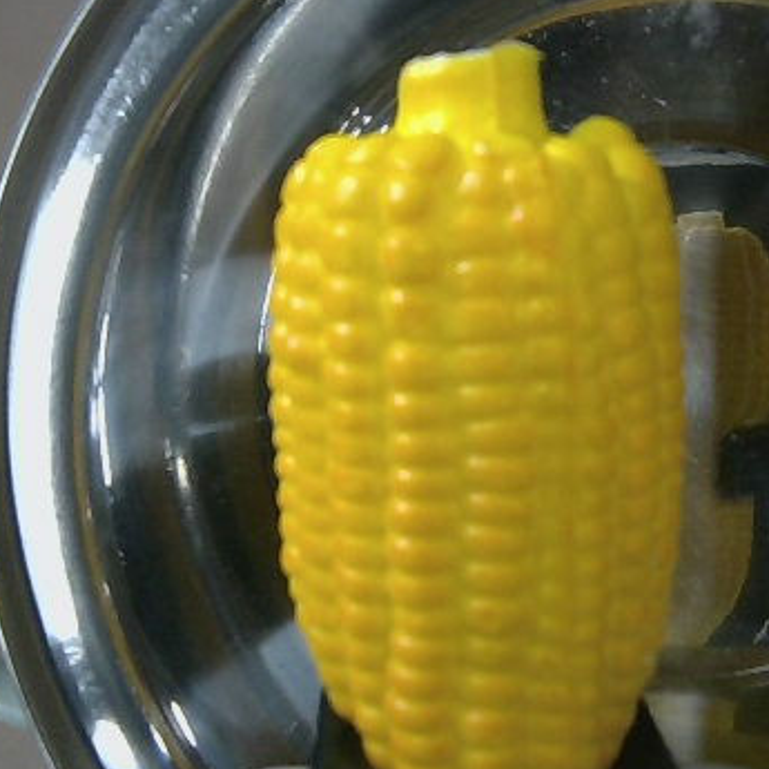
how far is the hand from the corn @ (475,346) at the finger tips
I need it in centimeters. 7.7 cm.
